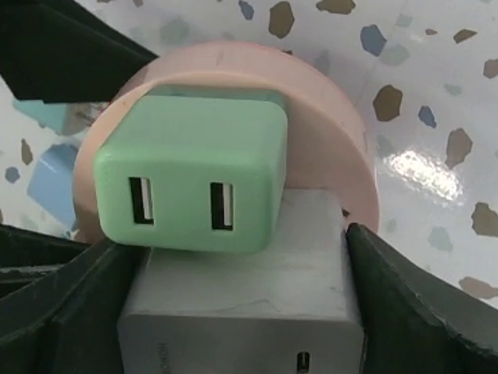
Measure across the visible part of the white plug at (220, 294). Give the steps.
True span ≈ 5.0 cm
Edge pixels: (131, 291), (355, 299)
Span in pixels = √((355 − 131)² + (299 − 291)²) = 224 px
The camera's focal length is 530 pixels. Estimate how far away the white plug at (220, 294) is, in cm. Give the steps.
Depth = focal length × true span / span in pixels = 530 × 5.0 / 224 = 11.8 cm
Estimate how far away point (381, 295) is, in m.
0.11
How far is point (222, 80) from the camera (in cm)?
14.8
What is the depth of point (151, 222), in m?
0.12
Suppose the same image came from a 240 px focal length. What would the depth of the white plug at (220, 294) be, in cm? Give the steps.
Depth = focal length × true span / span in pixels = 240 × 5.0 / 224 = 5.4 cm
